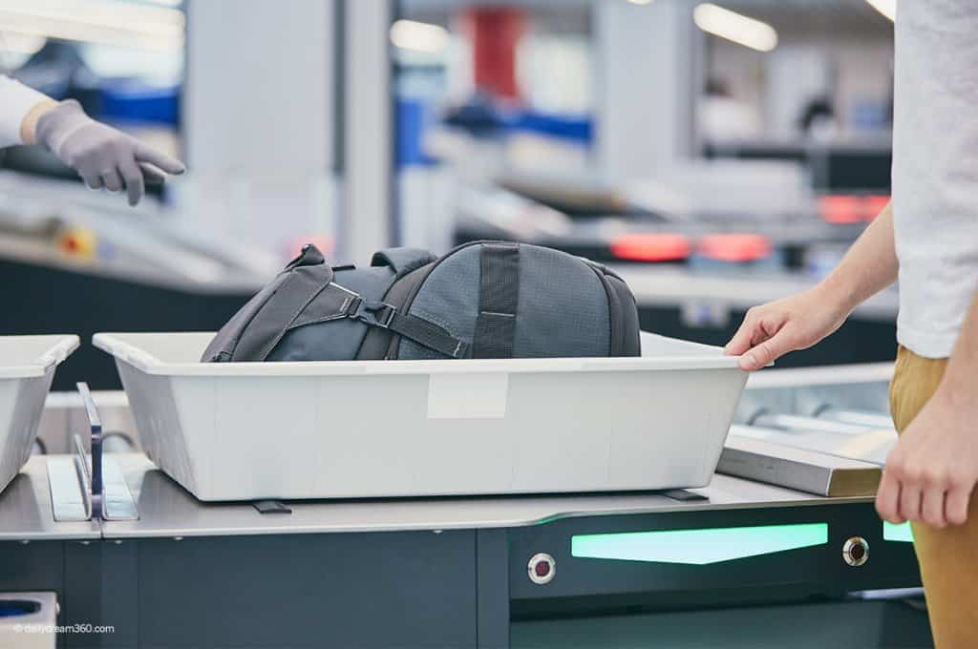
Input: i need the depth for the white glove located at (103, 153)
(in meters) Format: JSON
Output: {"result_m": 2.523}
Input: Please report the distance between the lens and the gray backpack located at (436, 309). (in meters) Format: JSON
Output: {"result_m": 2.217}
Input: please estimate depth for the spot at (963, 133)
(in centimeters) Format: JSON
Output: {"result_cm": 191.2}
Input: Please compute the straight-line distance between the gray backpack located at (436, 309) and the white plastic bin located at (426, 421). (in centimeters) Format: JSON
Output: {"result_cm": 13.4}
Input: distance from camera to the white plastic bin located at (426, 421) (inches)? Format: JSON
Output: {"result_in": 85.2}
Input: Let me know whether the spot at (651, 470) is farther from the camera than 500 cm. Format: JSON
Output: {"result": false}
